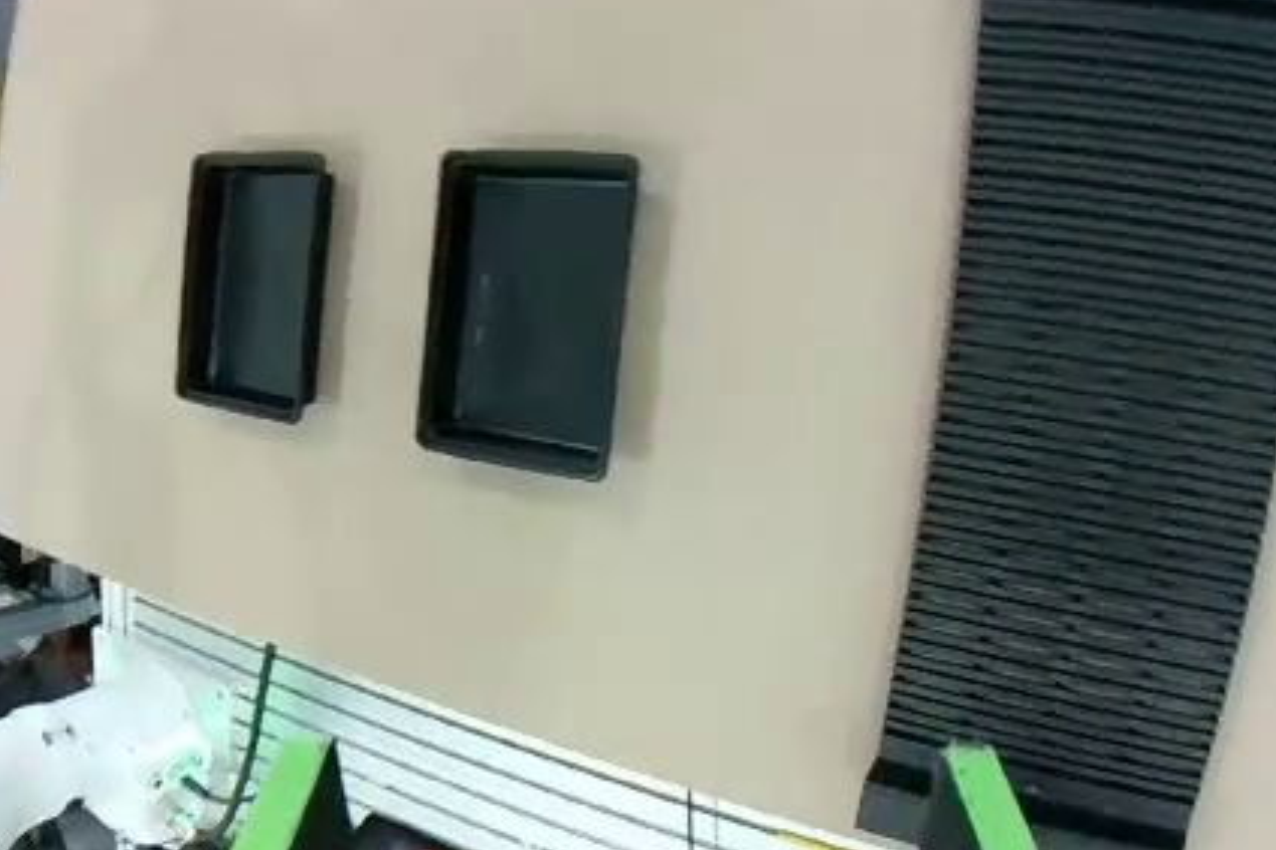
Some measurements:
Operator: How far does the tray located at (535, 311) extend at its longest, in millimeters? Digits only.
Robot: 191
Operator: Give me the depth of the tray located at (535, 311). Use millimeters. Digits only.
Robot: 665
